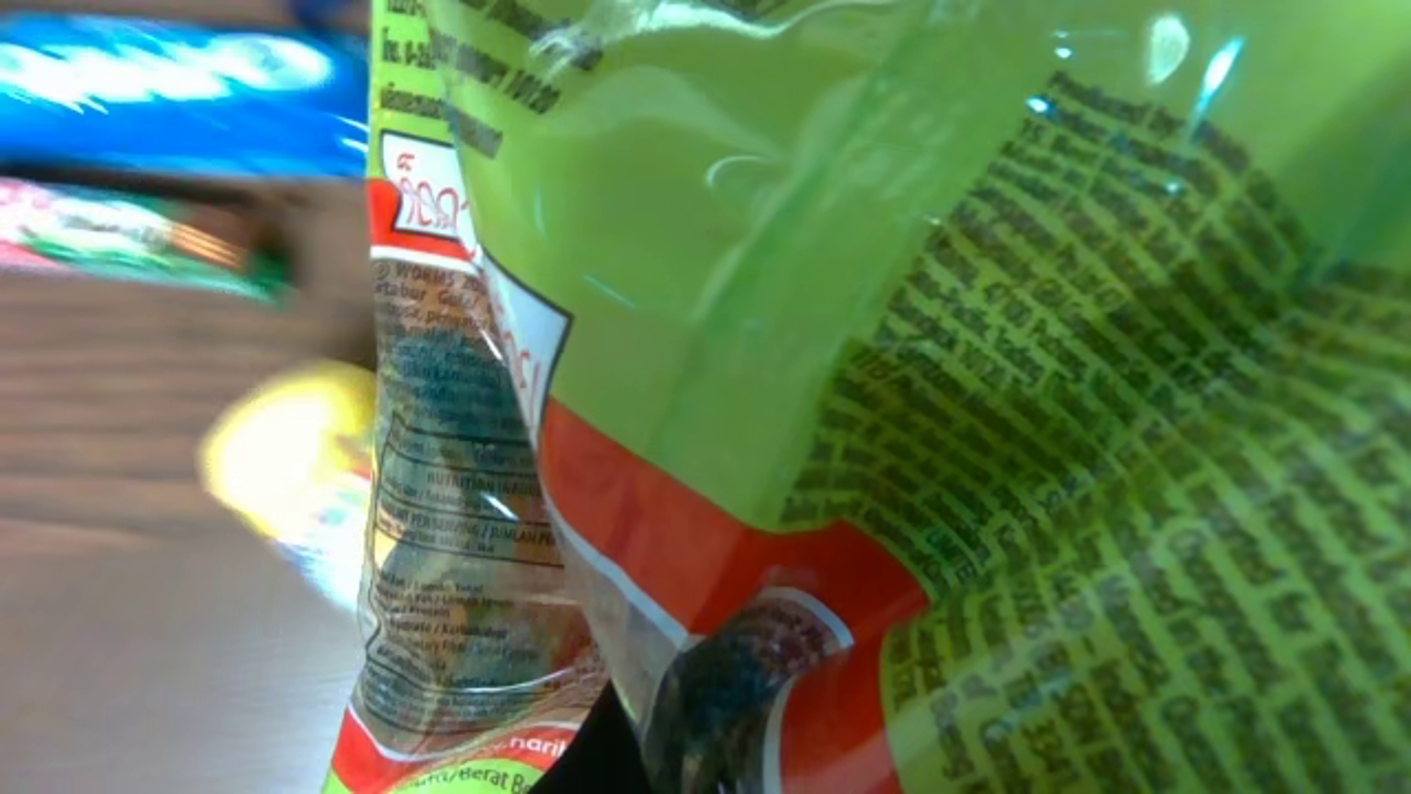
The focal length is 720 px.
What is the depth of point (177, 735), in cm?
24.7
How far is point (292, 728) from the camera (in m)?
0.253
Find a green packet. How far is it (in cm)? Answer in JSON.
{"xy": [179, 241], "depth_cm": 23.7}
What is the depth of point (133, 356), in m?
0.251
